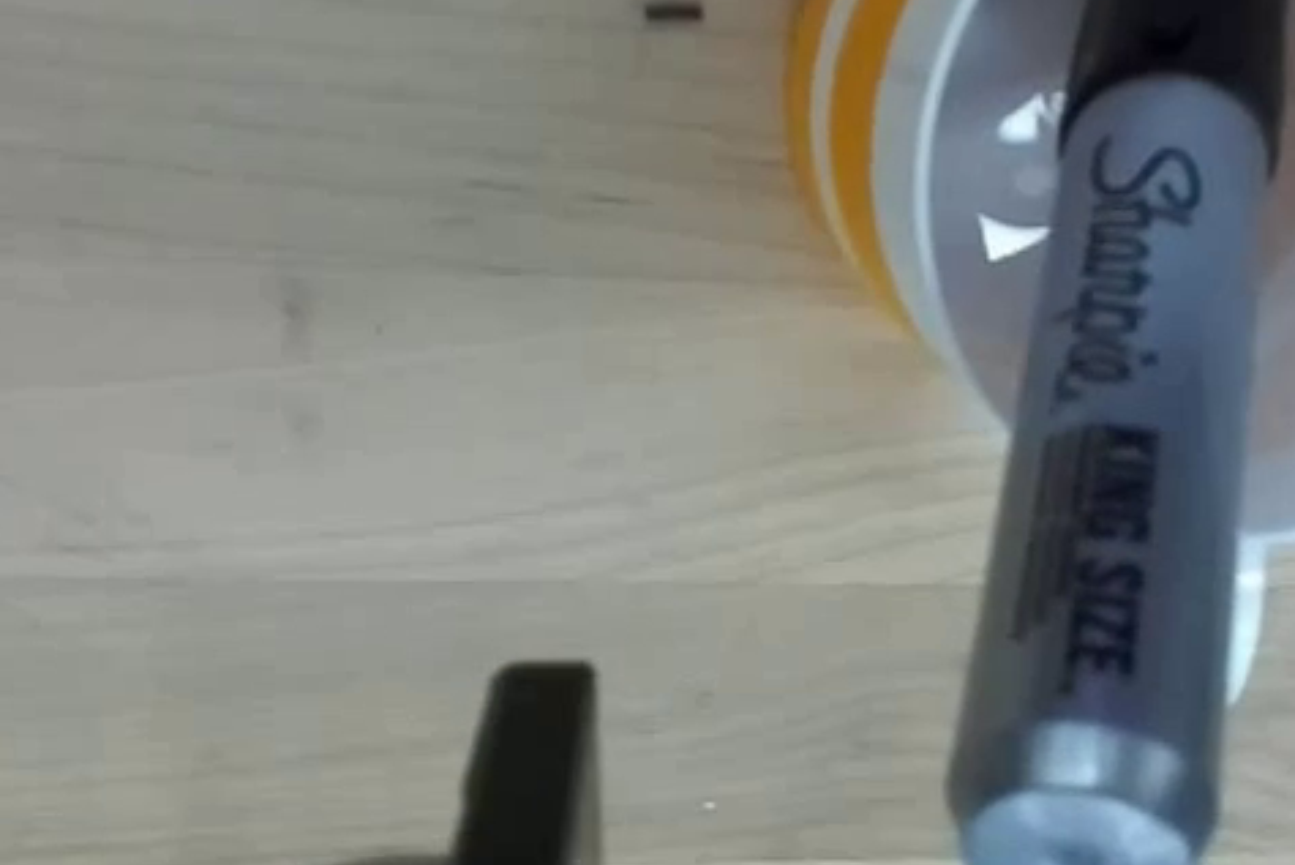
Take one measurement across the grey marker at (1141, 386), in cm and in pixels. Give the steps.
True size ≈ 1.9 cm
Opposite edges: (1023, 376), (1248, 396)
Size in pixels = √((1248 - 1023)² + (396 - 376)²) = 226 px
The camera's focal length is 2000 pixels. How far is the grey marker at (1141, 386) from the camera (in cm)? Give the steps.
Depth = focal length · true size / size in pixels = 2000 · 1.9 / 226 = 16.8 cm
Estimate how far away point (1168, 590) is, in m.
0.156
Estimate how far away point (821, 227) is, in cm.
26.2
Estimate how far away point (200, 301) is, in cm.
25.2
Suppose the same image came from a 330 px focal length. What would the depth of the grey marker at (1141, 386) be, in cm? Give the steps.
Depth = focal length · true size / size in pixels = 330 · 1.9 / 226 = 2.8 cm
